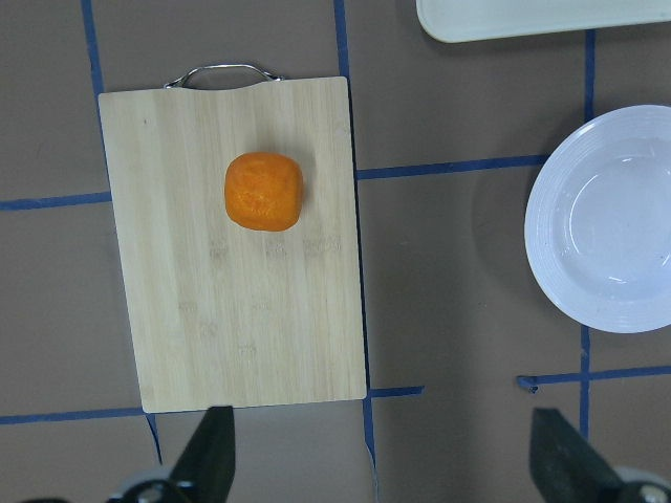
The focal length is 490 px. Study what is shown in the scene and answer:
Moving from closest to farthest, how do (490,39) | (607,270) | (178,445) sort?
1. (490,39)
2. (607,270)
3. (178,445)

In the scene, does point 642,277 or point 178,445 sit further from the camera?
point 178,445

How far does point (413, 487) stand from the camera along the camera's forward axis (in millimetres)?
558

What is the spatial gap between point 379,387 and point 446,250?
6.56 inches

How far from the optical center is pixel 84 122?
484 mm

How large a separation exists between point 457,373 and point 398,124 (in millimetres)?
275

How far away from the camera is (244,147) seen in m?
0.482

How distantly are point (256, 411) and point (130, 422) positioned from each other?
0.142 m

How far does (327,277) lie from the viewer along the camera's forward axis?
50.5cm

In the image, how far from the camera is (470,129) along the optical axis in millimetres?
488

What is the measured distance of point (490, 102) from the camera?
1.584 ft

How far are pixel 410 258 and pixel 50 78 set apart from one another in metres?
0.401

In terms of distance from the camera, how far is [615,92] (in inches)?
19.01

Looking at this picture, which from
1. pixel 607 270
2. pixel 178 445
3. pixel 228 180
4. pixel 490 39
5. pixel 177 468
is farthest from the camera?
pixel 178 445

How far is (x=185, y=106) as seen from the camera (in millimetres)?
476

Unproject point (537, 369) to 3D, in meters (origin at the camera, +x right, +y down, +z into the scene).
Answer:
(0.219, 0.127, 0.534)

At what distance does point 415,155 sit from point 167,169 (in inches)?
9.83

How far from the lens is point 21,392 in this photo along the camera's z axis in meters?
0.535

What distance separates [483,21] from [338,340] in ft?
1.142

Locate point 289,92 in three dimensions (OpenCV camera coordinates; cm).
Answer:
(-4.7, -15.7, 47.4)

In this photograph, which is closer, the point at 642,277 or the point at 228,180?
the point at 228,180

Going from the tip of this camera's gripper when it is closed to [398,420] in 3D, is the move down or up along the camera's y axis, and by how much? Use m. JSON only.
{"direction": "down", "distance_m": 0.129}

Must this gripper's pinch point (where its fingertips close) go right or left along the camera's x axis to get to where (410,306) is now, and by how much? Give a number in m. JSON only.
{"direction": "right", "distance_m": 0.065}

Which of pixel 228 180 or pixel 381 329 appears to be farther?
pixel 381 329

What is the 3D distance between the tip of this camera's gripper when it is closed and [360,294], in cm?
35.1

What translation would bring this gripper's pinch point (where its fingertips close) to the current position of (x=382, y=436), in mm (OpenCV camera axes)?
(37, 148, 386)

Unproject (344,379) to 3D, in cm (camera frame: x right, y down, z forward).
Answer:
(0.7, 13.6, 52.4)
